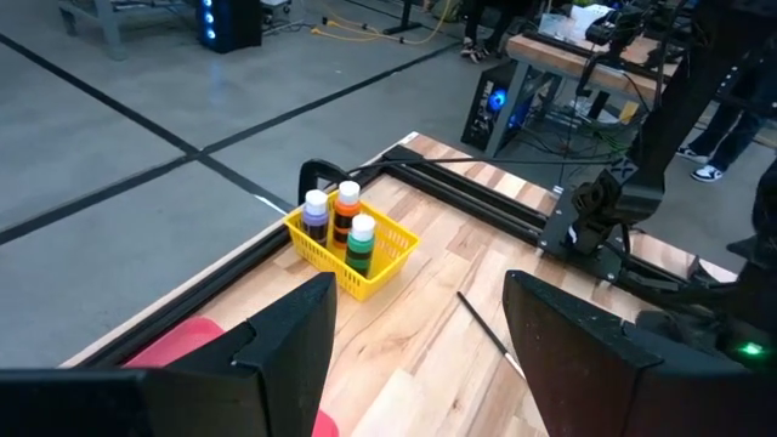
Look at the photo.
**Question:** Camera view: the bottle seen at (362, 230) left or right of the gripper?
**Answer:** left

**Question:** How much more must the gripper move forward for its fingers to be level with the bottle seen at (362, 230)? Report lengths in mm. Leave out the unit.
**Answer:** 344

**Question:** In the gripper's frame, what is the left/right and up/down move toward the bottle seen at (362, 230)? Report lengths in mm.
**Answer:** left: 46, down: 114

